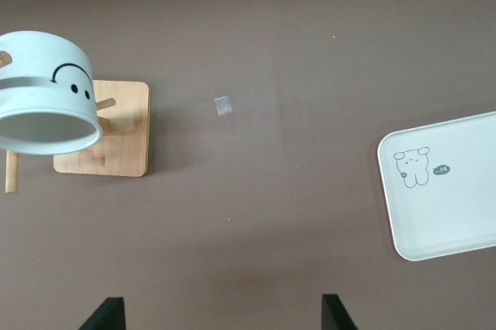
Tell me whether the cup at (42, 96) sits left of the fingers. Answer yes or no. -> yes
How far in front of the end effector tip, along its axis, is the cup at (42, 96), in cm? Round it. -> ~12 cm
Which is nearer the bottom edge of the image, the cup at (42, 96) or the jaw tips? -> the jaw tips
